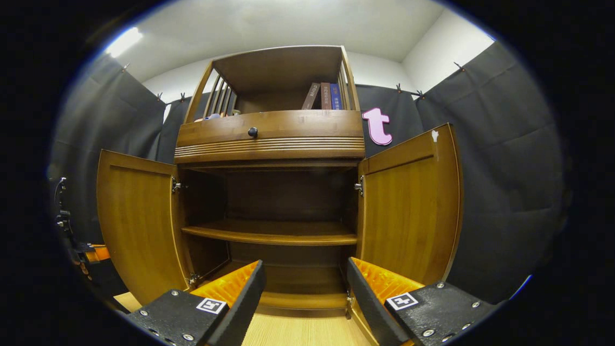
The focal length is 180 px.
Give the range difference of the point at (202,97) relative to the shoe cabinet at (274,198). [inches]
Close to 11.2 in.

Farther one, the point at (182,95) or the point at (191,213)?
The point at (182,95), by depth.

Where along the depth axis is the point at (258,295), counting from the camera? [inches]
Maybe 4.0 in.

Compared with the point at (178,82), is the point at (286,95) closer to the camera? Yes or no?
yes

Looking at this photo, what's the depth of the point at (451,160)? [inches]
Roughly 6.0 in from the viewpoint.

